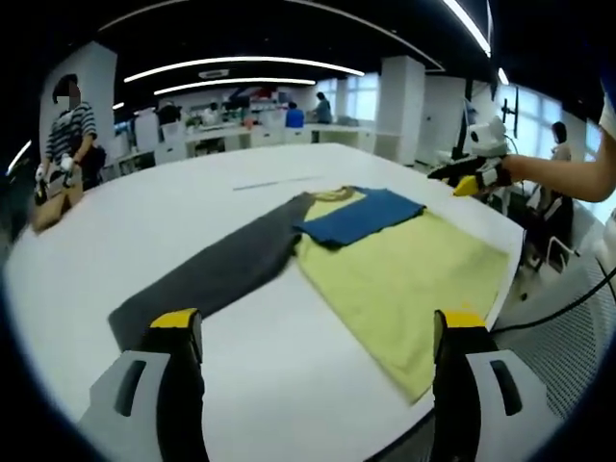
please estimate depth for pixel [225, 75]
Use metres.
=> around 3.93 meters
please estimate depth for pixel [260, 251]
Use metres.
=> around 0.30 meters
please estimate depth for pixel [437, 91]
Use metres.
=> around 3.22 meters
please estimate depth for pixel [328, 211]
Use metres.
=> around 0.42 meters
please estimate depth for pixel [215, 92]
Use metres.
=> around 4.13 meters
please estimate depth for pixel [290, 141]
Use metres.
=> around 2.39 meters
